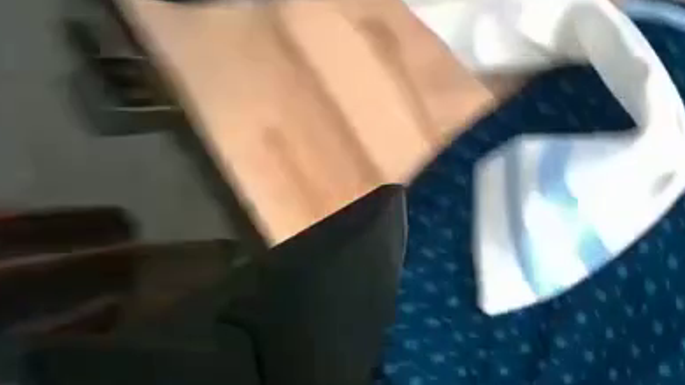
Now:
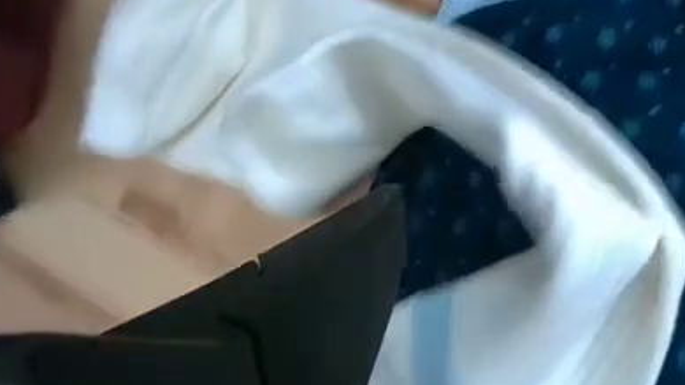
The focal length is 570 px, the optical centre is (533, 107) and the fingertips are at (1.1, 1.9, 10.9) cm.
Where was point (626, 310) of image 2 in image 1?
[648, 188]
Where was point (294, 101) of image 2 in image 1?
[537, 16]
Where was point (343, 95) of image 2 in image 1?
[561, 26]
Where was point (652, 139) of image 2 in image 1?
out of view
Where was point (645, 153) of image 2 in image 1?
out of view
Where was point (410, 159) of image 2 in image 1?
[556, 76]
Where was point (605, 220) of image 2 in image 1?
[663, 140]
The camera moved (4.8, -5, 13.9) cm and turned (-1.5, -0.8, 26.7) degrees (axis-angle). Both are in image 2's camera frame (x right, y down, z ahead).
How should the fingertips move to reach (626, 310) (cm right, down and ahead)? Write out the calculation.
Match in image 1: (648, 188)
Lens distortion: small
With the camera's turn undone = (648, 188) rotated by (1.5, 0.8, -26.7) degrees = (677, 111)
Disparity in y = 111 - 310 = -199 px
Pixels from centre = 111 - 107 = 4 px
Depth = (focal length × move down - pixels from centre × move ahead) / disparity = (570 × (-5) - 4 × 13.9) / (-199) = (-2850 - 55.6) / (-199) = -2905.6 / (-199) = 14.6 cm
Right of the camera = (x - centre x) × depth / focal length = (626 - 533) × 14.6 / 570 = 2.4 cm
Down from the camera = (y - centre y) × depth / focal length = (310 - 107) × 14.6 / 570 = 5.2 cm
Offset = (right, down, depth) - fingertips = (2.4, 5.2, 14.6) - (1.1, 1.9, 10.9) = (1.3, 3.3, 3.7) cm
Would the fingertips close on that exact spot? no
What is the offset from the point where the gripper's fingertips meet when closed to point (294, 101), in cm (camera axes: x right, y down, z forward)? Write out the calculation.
Match in image 1: (537, 16)
Lens distortion: small
With the camera's turn undone = (537, 16) rotated by (1.5, 0.8, -26.7) degrees = (500, 7)
Disparity in x = 500 - 294 = 206 px
Pixels from centre = 500 - 533 = -33 px
Depth = (focal length × move right - pixels from centre × move ahead) / disparity = (570 × 4.8 - (-33) × 13.9) / 206 = (2736 - (-458.7)) / 206 = 3194.7 / 206 = 15.5 cm
Right of the camera = (x - centre x) × depth / focal length = (294 - 533) × 15.5 / 570 = -6.5 cm
Down from the camera = (y - centre y) × depth / focal length = (101 - 107) × 15.5 / 570 = -0.2 cm
Offset = (right, down, depth) - fingertips = (-6.5, -0.2, 15.5) - (1.1, 1.9, 10.9) = (-7.6, -2.1, 4.6) cm
Would the fingertips close on that exact spot? no
